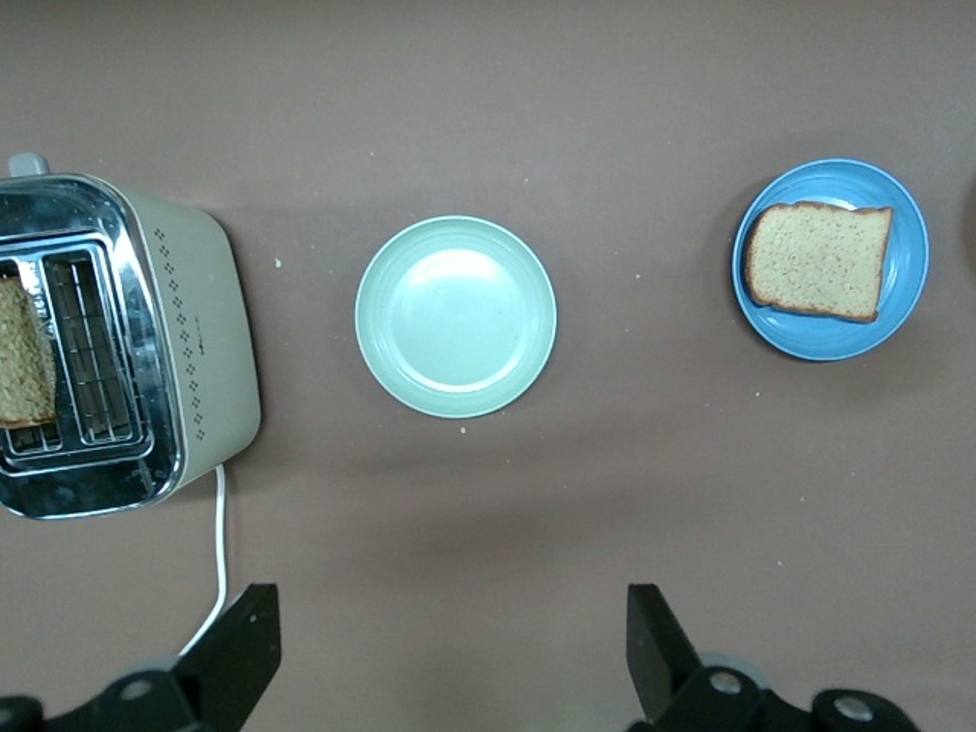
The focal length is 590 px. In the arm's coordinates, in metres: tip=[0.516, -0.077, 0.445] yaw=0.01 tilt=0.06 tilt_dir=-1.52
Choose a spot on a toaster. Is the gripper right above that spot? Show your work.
Toaster: at (127, 273)
Spot straight below the gripper: (482, 367)
Gap right in the picture ≈ -0.249 m
Gap up in the picture ≈ 0.097 m
Picture right, in the arm's axes = (cos(yaw), sin(yaw)) = (cos(0.01), sin(0.01)) = (1.000, 0.010)
Picture up, in the arm's axes = (-sin(yaw), cos(yaw)) = (-0.010, 1.000)
Move = gap right × picture right + gap up × picture up = -0.249 × (1.000, 0.010) + 0.097 × (-0.010, 1.000) = (-0.250, 0.095) m
Target = tip + move = (0.516, -0.077) + (-0.250, 0.095) = (0.266, 0.018) m
Length of the move = √((-0.250)² + 0.095²) = 0.267 m
Lined up (within 0.02 m)? 0.267 ≥ 0.02, so no
